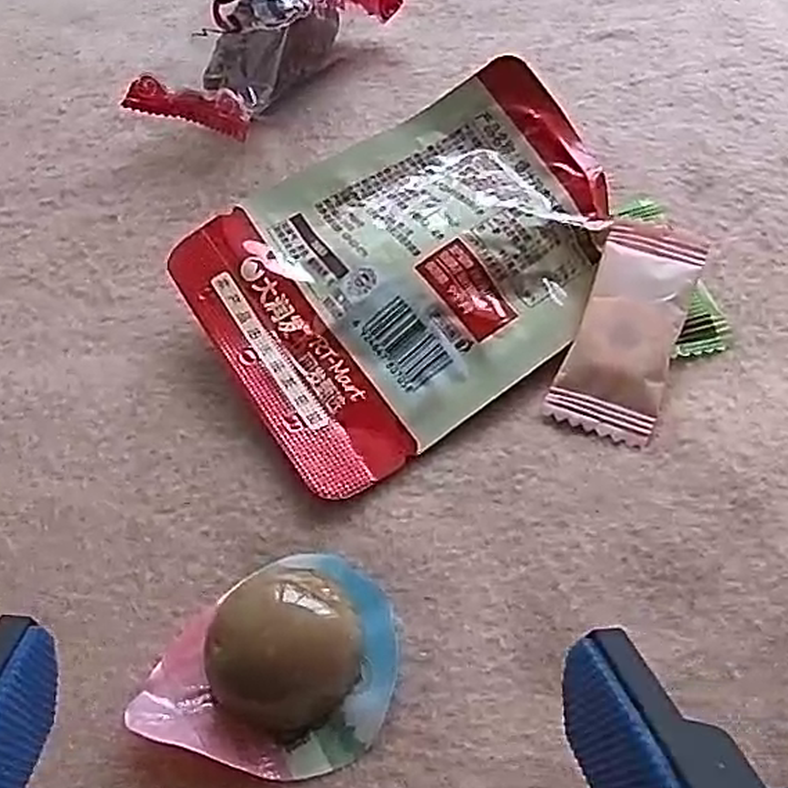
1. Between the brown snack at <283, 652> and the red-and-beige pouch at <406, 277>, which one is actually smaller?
The brown snack
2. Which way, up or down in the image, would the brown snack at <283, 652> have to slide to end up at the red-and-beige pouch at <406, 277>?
Up
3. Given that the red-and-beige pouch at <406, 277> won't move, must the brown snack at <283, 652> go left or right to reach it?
Right
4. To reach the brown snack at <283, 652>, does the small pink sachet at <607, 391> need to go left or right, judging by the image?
Left
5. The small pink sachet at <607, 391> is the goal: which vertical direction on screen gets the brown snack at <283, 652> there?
Up
